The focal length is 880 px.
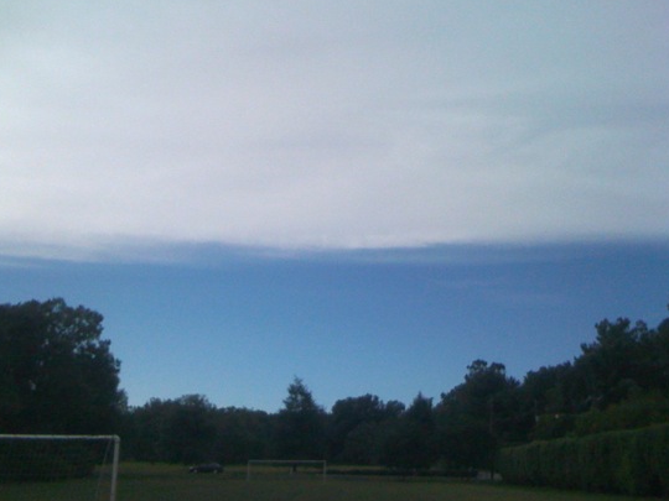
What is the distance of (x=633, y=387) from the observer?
7876 cm

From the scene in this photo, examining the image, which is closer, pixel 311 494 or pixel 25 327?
pixel 311 494

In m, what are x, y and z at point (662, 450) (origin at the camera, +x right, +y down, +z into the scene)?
(13.50, 8.27, 36.61)

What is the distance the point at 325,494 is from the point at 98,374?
112ft

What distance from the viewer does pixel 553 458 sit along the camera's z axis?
55.2 meters

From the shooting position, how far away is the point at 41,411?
66.1m

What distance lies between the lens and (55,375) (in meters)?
66.3

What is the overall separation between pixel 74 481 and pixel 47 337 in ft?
146

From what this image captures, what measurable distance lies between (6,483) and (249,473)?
52.7 m

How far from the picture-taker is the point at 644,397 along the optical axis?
201ft

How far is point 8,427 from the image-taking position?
63409 mm

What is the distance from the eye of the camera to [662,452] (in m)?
36.6

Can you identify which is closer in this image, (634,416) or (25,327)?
(634,416)

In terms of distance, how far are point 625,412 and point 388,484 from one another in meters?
17.8

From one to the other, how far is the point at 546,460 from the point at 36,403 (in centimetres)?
3711

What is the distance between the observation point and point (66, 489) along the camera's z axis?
2392 centimetres

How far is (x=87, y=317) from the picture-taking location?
71.6 m

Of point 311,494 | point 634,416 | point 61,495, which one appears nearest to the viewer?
point 61,495

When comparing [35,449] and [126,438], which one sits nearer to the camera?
[35,449]

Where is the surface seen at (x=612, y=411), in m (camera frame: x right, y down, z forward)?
(18.06, 10.46, 57.68)

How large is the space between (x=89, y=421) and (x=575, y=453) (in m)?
36.9

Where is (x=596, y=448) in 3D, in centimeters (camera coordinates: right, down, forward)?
(1369, 1036, 4640)

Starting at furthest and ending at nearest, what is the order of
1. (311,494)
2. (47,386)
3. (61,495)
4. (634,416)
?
(47,386), (634,416), (311,494), (61,495)
